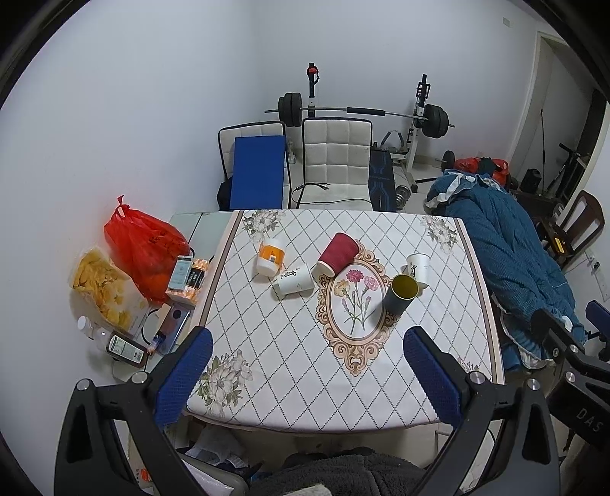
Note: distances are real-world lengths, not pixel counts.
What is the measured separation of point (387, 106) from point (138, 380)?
2454mm

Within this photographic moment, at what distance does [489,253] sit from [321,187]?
3.731 feet

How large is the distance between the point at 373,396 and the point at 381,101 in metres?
2.31

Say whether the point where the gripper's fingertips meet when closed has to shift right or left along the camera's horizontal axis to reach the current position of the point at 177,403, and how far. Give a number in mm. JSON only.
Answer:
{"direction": "left", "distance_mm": 55}

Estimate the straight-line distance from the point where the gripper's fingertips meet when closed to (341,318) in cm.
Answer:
47.7

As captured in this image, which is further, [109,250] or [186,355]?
[109,250]

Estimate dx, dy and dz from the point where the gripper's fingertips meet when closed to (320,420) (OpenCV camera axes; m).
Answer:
(0.030, 0.325, 0.303)

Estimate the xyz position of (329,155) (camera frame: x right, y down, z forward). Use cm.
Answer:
(13.7, -61.0, 127.9)

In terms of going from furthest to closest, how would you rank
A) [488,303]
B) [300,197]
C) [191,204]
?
[300,197], [191,204], [488,303]

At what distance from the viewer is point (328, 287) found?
0.64 meters

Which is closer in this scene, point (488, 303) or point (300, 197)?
point (488, 303)

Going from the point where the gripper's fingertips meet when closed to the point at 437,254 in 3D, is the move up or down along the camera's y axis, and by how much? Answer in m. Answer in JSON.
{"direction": "up", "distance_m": 0.052}

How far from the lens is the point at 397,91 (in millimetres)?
1650

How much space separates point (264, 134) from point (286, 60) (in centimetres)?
108.6

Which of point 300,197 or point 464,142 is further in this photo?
point 464,142

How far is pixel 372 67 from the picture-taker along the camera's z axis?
4.906 feet

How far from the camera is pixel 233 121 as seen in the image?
1323 mm

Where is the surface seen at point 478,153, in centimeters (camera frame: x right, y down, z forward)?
(202.4, -124.4, 200.4)

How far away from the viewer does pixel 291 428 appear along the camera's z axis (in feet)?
1.40

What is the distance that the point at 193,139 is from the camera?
0.92 meters

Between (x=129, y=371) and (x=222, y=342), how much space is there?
1.097 feet

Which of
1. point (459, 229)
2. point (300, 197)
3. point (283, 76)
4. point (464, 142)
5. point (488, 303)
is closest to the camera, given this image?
point (488, 303)

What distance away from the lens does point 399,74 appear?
1.50m

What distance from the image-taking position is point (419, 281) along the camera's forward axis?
0.58 meters

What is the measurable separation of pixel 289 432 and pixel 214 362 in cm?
25.4

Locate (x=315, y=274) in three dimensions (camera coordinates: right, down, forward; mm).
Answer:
(24, 42, 669)

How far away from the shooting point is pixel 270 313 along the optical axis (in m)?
0.60
